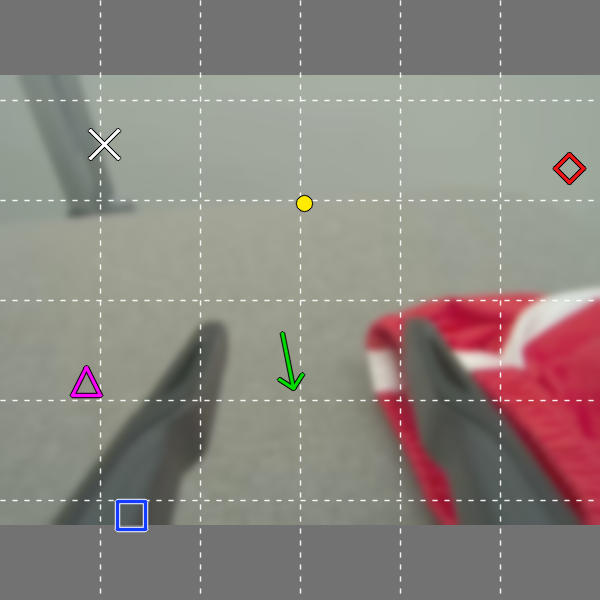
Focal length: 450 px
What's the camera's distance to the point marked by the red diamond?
73.0 cm.

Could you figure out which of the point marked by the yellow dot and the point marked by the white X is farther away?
The point marked by the white X.

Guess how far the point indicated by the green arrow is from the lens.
21.7 cm.

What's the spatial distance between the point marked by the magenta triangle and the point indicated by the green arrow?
10.3 cm.

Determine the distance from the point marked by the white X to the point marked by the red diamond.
73.8 cm.

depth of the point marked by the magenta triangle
22.0 cm.

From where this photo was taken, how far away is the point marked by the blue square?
6.4 cm.

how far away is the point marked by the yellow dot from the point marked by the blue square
35.1 cm.

